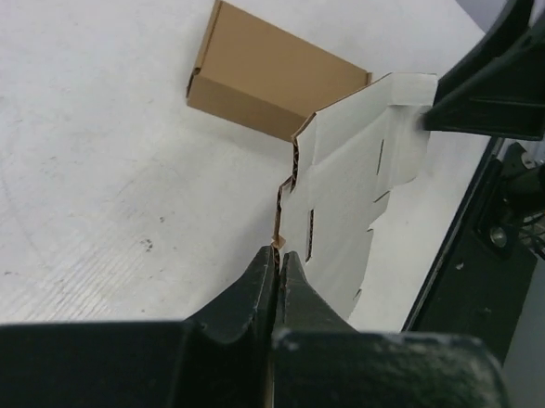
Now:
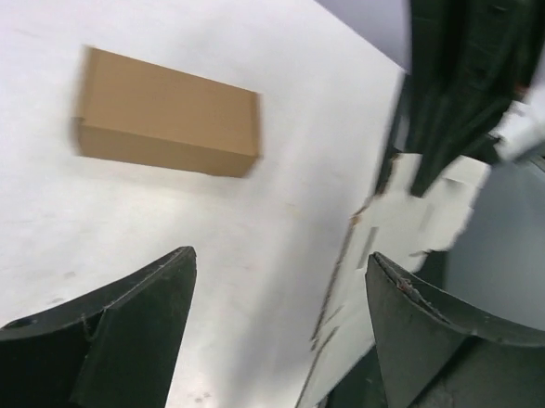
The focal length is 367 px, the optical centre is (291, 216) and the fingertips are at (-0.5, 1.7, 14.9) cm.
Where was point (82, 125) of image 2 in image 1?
[196, 76]
